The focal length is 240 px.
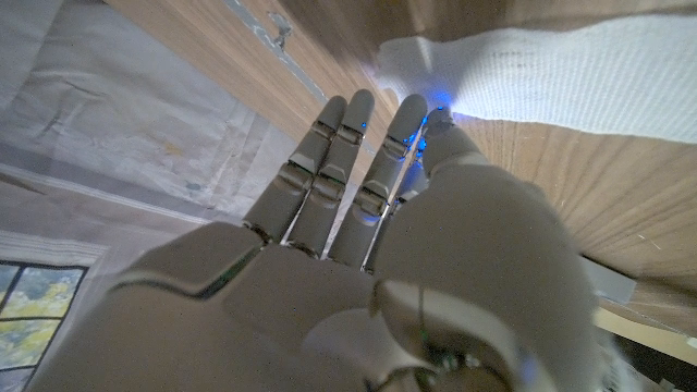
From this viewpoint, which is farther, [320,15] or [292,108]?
[292,108]

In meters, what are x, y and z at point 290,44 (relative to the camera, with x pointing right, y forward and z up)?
(-0.042, 0.162, 0.099)

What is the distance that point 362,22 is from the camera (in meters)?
0.111

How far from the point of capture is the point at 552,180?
15.9 centimetres

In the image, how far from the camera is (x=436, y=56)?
0.109 meters

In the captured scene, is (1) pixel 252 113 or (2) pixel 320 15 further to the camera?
(1) pixel 252 113

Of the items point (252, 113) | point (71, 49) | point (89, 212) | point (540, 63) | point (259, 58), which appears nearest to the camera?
point (540, 63)

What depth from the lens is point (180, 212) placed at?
1.295ft

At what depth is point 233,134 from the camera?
0.430m

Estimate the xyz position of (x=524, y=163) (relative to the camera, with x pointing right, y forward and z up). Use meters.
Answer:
(0.111, 0.157, 0.024)

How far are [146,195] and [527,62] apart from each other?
45.3 cm

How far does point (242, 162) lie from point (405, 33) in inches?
16.50

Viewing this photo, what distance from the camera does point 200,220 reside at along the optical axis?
1.386 feet

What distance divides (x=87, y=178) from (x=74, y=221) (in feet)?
0.178

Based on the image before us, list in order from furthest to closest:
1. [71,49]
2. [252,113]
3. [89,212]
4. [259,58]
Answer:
[252,113] > [89,212] > [71,49] > [259,58]

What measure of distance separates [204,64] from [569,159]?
389 millimetres

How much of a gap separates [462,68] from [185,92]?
1.314 feet

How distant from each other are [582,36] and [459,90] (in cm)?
5.3

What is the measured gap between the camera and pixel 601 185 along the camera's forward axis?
13.8 cm

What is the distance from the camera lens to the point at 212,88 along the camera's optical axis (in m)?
0.386

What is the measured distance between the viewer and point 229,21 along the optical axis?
17.3 cm

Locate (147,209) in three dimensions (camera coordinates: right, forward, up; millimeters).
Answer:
(-305, 359, -7)

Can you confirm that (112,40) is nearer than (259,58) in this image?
No
